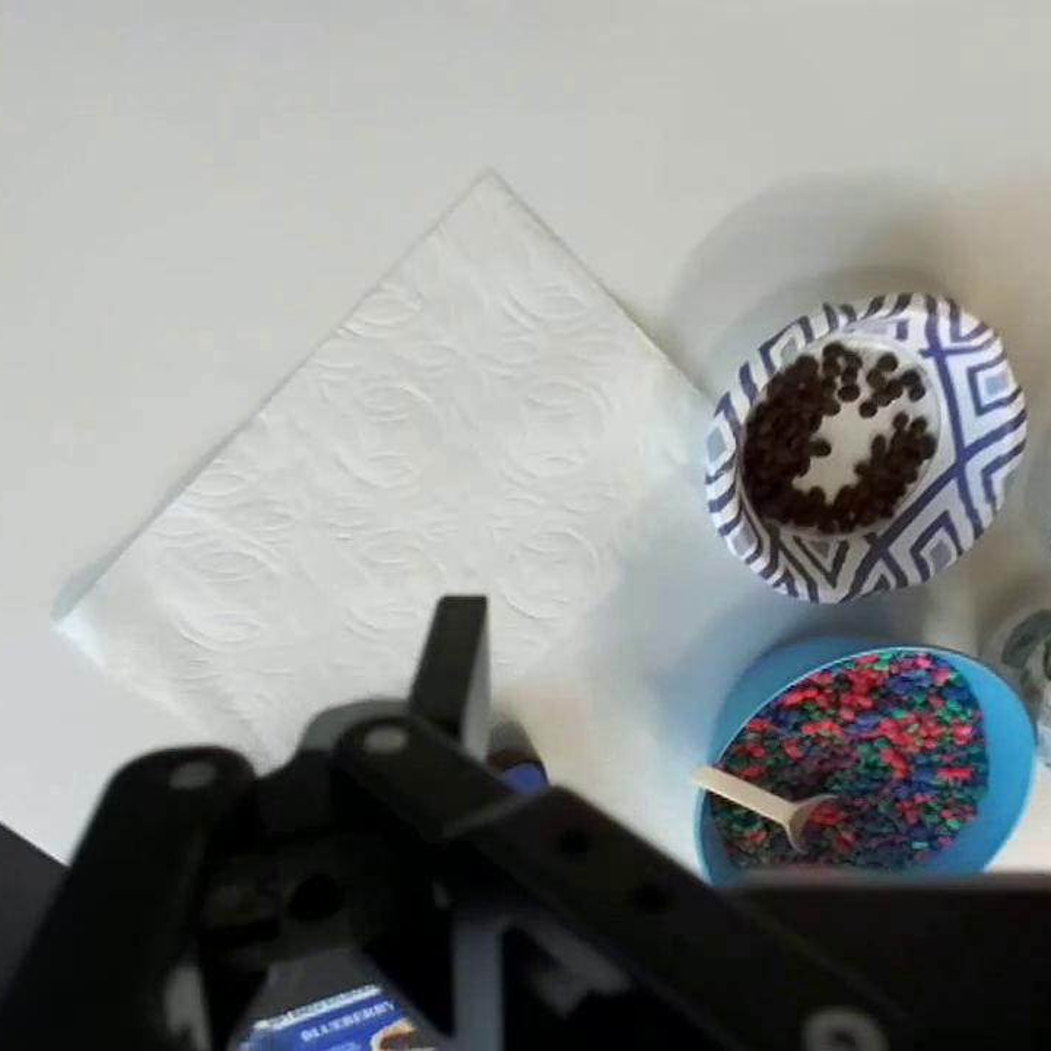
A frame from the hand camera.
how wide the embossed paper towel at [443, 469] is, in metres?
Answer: The embossed paper towel at [443, 469] has a width of 0.178 m.
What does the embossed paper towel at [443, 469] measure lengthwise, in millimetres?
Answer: From one end to the other, the embossed paper towel at [443, 469] is roughly 275 mm.
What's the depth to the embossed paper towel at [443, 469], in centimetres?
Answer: From the viewpoint of this photo, the embossed paper towel at [443, 469] is 48.2 cm away.
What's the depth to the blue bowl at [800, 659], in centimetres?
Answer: The camera sees the blue bowl at [800, 659] at a depth of 51.4 cm.
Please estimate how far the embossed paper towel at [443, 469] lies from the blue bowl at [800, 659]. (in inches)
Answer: Measured point to point, the embossed paper towel at [443, 469] and the blue bowl at [800, 659] are 7.6 in apart.
